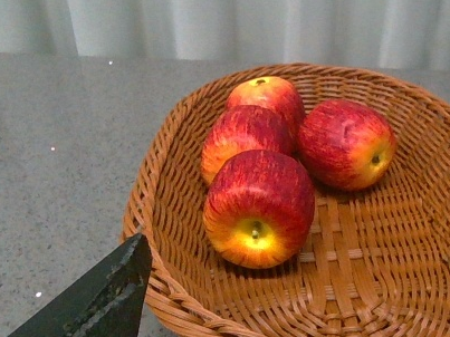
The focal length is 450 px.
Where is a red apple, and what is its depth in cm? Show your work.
Position in the image: (247, 126)
Edge pixels: (202, 153), (284, 122)
Apparent size = sqrt((284 - 202)**2 + (153 - 122)**2) = 88 px
Physical size ~ 6.5 cm
Distance from the camera = focal length * physical size / apparent size = 450 * 6.5 / 88 = 33.2 cm
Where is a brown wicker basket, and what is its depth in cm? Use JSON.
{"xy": [395, 302], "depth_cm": 26.0}
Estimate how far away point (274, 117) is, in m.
0.330
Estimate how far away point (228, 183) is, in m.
0.249
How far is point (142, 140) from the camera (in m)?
0.444
